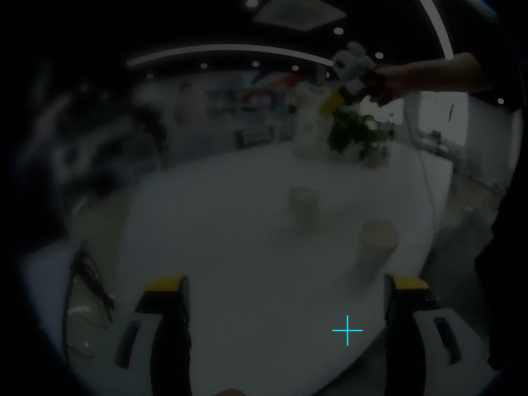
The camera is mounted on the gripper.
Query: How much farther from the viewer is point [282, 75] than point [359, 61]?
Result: 4.413 metres
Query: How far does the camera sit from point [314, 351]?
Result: 0.180 metres
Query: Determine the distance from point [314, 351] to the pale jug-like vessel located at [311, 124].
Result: 0.355 metres
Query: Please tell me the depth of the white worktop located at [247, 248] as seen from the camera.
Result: 0.374 metres
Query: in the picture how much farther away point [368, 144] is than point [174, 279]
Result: 0.709 metres
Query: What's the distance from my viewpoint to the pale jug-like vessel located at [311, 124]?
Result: 0.275 metres
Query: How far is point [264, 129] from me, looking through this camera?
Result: 2.866 metres
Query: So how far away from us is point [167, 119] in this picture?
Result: 2.716 metres
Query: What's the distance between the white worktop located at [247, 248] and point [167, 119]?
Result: 3.713 metres
